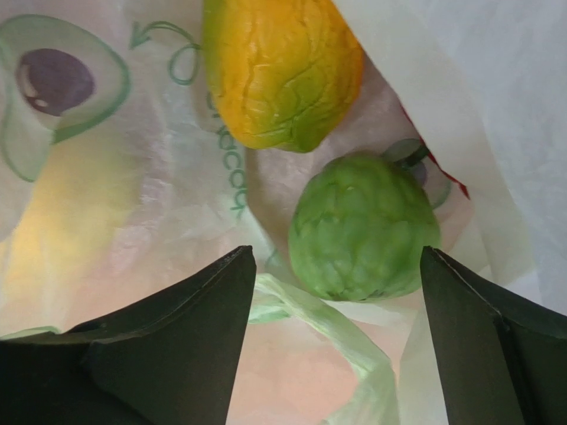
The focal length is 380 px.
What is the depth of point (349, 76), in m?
0.136
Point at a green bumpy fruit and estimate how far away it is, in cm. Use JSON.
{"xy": [363, 229], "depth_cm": 15.0}
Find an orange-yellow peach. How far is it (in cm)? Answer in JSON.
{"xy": [280, 71], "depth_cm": 12.5}
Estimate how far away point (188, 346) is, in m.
0.086
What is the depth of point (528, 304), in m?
0.090
